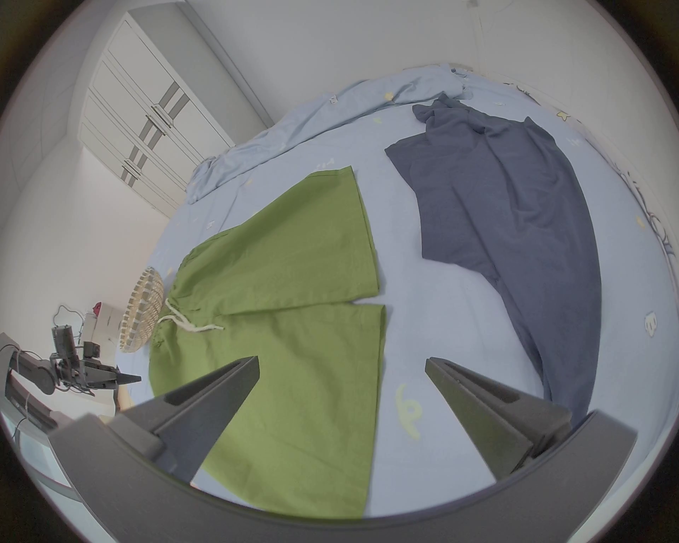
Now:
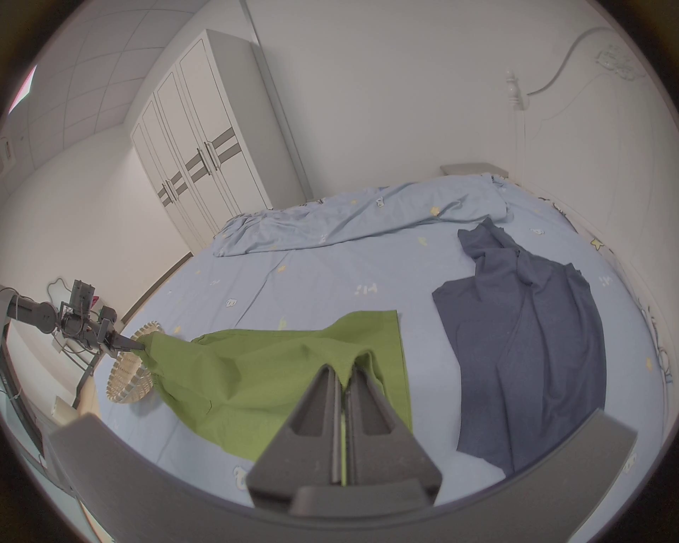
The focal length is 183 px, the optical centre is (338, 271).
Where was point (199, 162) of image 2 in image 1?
[152, 127]
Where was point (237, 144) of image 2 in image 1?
[184, 95]
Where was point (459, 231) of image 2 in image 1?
[413, 106]
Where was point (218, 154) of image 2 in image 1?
[168, 112]
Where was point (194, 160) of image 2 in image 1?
[146, 128]
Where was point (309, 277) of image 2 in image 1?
[274, 175]
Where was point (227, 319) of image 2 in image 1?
[209, 236]
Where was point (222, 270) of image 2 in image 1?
[199, 209]
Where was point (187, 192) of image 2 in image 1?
[149, 162]
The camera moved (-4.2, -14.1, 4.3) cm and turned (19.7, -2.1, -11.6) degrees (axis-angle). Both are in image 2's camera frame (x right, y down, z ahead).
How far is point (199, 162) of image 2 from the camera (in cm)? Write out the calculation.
Same point in image 1: (152, 127)
Lens distortion: too large to triangulate
Estimated depth ≈ 109.9 cm
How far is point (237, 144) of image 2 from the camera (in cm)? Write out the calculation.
Same point in image 1: (184, 95)
Lens distortion: too large to triangulate
Estimated depth ≈ 97.0 cm
